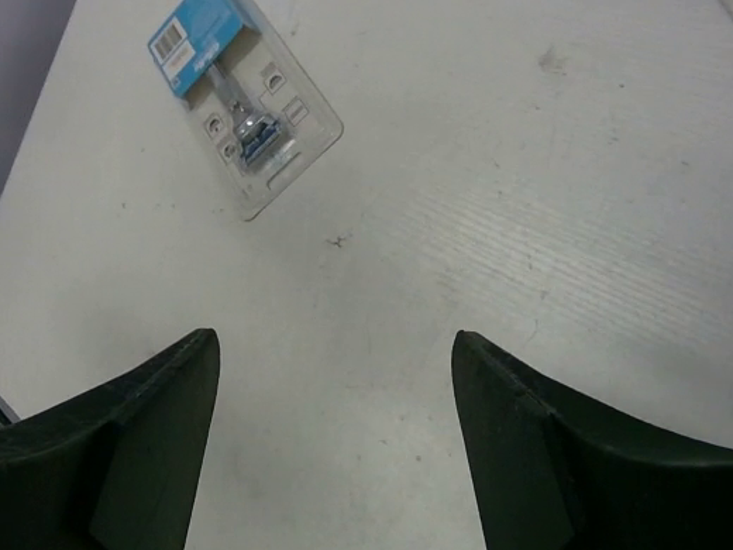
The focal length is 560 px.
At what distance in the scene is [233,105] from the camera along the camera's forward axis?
0.415 metres

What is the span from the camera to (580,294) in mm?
306

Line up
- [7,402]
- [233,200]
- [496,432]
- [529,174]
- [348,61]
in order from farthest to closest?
[7,402]
[233,200]
[348,61]
[529,174]
[496,432]

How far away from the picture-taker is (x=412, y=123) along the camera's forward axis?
0.360 m

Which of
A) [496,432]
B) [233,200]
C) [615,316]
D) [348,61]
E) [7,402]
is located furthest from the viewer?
[7,402]

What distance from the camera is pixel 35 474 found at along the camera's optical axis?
0.061 meters

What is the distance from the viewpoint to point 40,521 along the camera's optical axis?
6.2 centimetres

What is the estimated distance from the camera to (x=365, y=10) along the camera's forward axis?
384 millimetres

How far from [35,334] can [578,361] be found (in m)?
0.478

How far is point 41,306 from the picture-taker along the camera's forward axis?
513mm

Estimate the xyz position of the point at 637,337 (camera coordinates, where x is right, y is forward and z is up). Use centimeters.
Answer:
(13.9, 29.2, -3.2)

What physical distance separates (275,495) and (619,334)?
0.241m

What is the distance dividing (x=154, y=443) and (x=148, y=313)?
37.5cm

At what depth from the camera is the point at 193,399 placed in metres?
0.125

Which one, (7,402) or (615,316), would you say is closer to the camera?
(615,316)

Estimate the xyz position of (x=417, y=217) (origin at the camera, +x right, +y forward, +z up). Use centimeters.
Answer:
(3.2, 35.2, 3.6)

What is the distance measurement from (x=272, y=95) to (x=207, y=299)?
0.163 m

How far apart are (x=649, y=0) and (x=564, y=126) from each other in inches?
3.08

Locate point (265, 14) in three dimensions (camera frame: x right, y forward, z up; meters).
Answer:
(-0.079, 0.425, 0.204)

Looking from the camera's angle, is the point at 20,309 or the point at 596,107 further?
the point at 20,309

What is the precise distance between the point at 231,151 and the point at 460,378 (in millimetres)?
337

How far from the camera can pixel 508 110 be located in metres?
0.333
